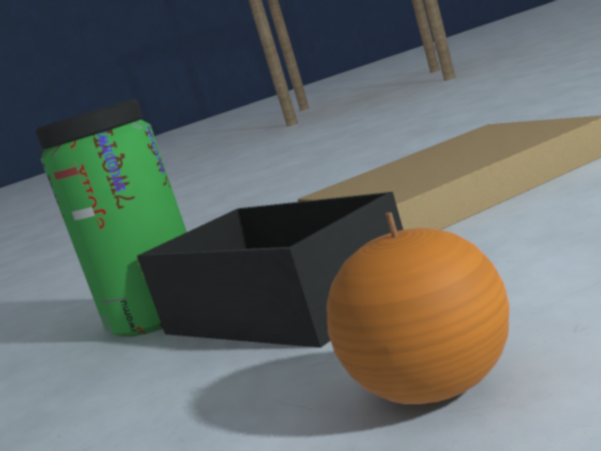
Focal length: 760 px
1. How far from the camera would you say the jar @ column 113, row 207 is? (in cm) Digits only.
50.1
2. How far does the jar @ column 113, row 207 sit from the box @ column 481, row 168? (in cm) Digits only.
27.0
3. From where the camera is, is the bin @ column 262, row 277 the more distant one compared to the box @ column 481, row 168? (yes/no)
no
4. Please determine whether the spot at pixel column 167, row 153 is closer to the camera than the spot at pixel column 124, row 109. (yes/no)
no
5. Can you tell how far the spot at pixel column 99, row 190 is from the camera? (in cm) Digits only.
49.8
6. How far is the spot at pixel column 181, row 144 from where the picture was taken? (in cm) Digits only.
228.4
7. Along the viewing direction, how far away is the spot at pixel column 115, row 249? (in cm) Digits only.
50.6
